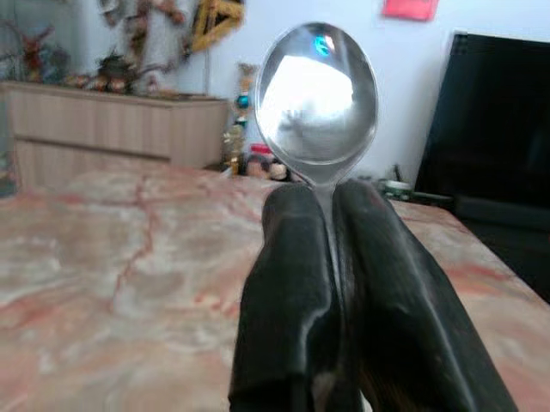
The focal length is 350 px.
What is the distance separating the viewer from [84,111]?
106.3cm

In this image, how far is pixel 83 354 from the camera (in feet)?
0.963

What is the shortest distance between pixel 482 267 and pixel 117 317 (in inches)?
21.87

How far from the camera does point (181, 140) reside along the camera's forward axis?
1122 mm

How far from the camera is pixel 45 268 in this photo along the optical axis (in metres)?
0.408

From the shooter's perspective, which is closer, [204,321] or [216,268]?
[204,321]

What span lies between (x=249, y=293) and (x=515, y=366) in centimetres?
40.4

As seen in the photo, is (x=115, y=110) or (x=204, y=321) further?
(x=115, y=110)

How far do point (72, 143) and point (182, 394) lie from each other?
1077 mm

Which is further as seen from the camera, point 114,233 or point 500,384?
point 114,233

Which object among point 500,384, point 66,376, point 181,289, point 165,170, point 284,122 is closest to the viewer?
point 500,384

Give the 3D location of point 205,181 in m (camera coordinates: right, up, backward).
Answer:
(-0.165, 0.049, -0.858)

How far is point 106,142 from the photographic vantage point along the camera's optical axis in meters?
1.090

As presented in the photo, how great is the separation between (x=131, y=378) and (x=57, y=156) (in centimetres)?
109.2

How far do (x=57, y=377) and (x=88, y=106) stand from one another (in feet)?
3.212

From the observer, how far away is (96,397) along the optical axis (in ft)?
0.841

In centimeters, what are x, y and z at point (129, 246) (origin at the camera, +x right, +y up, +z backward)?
(-20.2, -6.4, -48.5)

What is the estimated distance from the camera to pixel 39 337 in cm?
30.5

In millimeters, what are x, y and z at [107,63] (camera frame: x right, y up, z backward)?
(-525, 440, -1096)

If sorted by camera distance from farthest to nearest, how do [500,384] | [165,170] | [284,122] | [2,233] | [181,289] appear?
[165,170]
[2,233]
[181,289]
[284,122]
[500,384]

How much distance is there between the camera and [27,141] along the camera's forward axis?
1.137 meters

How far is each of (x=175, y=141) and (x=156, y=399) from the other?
906 mm

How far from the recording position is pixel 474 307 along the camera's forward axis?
440 mm
